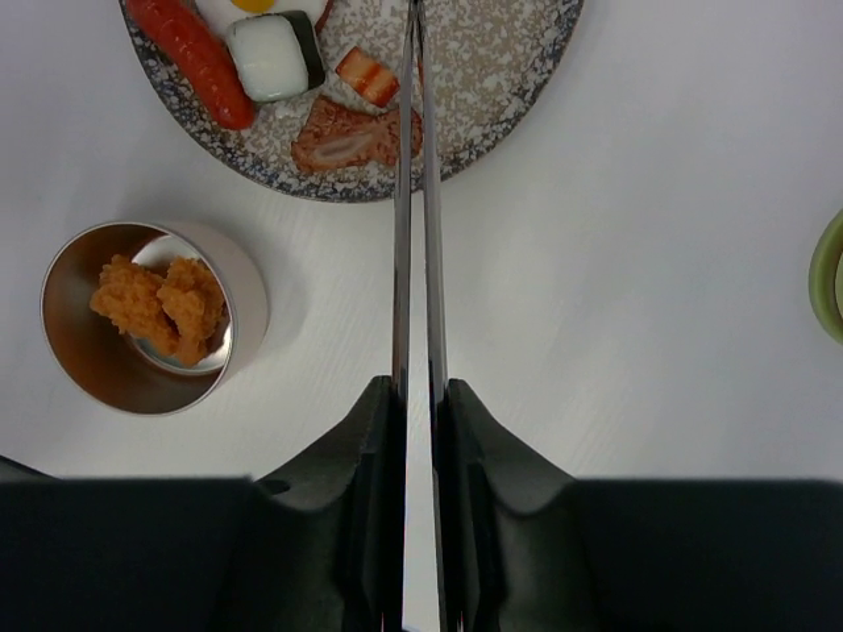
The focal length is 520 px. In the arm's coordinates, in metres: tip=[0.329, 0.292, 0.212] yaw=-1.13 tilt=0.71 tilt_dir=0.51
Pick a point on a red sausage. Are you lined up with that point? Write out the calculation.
Red sausage: at (167, 23)
Where the gripper would land if lowered straight down: (444, 302)
Error right in the image ≈ -0.152 m
Error up in the image ≈ 0.163 m
Image right, in the arm's axes = (cos(yaw), sin(yaw)) = (cos(-1.13), sin(-1.13)) = (0.427, -0.904)
Image up, in the arm's axes = (-sin(yaw), cos(yaw)) = (0.904, 0.427)
Move = error right × image right + error up × image up = -0.152 × (0.427, -0.904) + 0.163 × (0.904, 0.427) = (0.082, 0.207) m
Goal = tip + move = (0.329, 0.292) + (0.082, 0.207) = (0.411, 0.499) m
Length of the move = √(0.082² + 0.207²) = 0.223 m
Lined up (within 0.02 m)? 0.223 ≥ 0.02, so no
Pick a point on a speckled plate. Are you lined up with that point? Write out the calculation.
Speckled plate: at (495, 49)
Where the gripper would land if lowered straight down: (444, 302)
Error right in the image ≈ 0.032 m
Error up in the image ≈ 0.152 m
Image right, in the arm's axes = (cos(yaw), sin(yaw)) = (cos(-1.13), sin(-1.13)) = (0.427, -0.904)
Image up, in the arm's axes = (-sin(yaw), cos(yaw)) = (0.904, 0.427)
Move = error right × image right + error up × image up = 0.032 × (0.427, -0.904) + 0.152 × (0.904, 0.427) = (0.151, 0.036) m
Goal = tip + move = (0.329, 0.292) + (0.151, 0.036) = (0.480, 0.328) m
Length of the move = √(0.151² + 0.036²) = 0.155 m
Lined up (within 0.02 m)? 0.155 ≥ 0.02, so no
